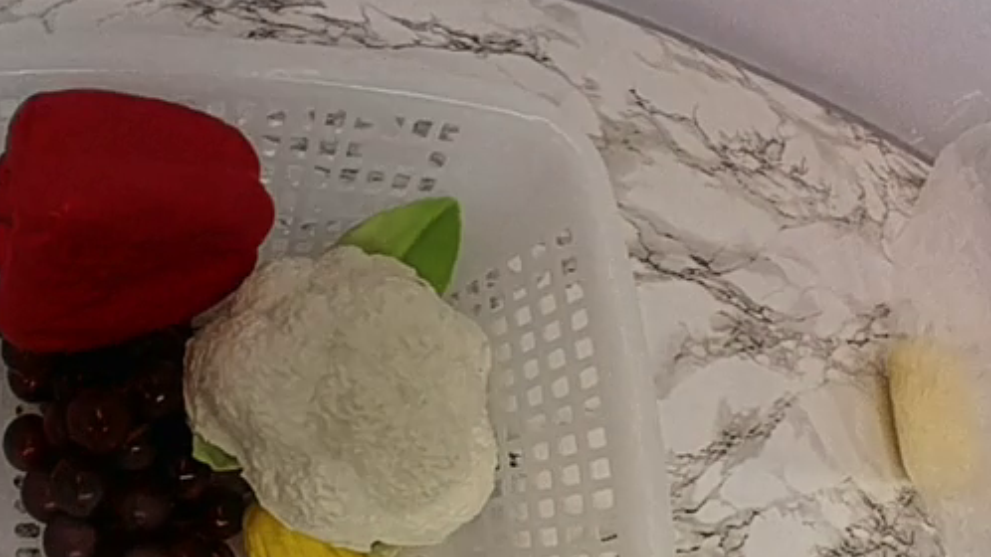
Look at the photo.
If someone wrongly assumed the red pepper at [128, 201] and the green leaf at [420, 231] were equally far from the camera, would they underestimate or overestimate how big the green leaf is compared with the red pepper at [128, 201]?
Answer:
underestimate
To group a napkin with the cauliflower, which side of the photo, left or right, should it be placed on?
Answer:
left
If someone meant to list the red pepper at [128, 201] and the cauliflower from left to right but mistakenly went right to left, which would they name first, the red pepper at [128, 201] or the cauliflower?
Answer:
the cauliflower
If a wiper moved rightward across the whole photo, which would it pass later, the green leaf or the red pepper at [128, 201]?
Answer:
the green leaf
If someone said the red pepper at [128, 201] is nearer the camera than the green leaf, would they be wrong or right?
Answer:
right
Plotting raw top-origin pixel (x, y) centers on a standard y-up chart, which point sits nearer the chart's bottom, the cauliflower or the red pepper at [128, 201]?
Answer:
the red pepper
